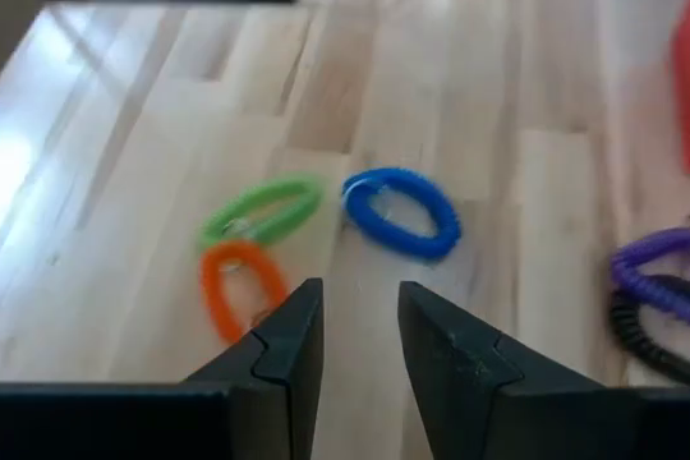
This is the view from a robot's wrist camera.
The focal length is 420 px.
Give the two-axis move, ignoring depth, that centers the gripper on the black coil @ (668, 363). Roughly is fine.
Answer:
Move 13 centimeters to the right and 5 centimeters down.
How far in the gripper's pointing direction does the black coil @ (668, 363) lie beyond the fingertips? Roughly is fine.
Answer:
Roughly 4 centimeters.
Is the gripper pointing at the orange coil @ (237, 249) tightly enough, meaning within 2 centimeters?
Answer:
nope
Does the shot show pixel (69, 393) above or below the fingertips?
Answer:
In the shot, pixel (69, 393) is below the fingertips.
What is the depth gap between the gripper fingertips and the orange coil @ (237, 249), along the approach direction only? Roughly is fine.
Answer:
8 centimeters forward.
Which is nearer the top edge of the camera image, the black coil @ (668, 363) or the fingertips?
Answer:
The fingertips are closer to the top edge than the black coil @ (668, 363).
